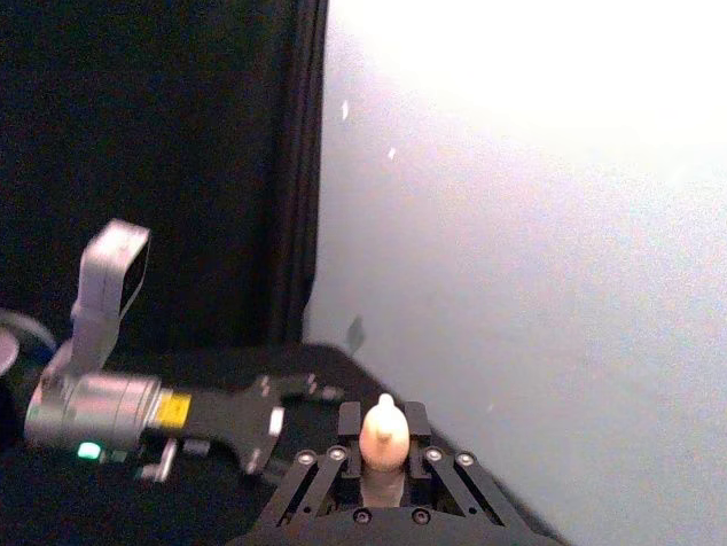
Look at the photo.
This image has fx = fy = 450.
The scene depth at pixel (202, 119) is 862 mm.
Looking through the camera, the wall at (513, 170) is about 513 mm away.
Given pixel (209, 352) and pixel (414, 459), the farther one from the lens is pixel (209, 352).
The vector from the wall at (513, 170) to pixel (641, 499) has a length of 345 mm.
When pixel (641, 499) and pixel (218, 427) are compared by camera distance, the farther is pixel (641, 499).
Measured from the camera, pixel (677, 374) is 366 mm away.
Pixel (320, 169) is at a depth of 955 mm.
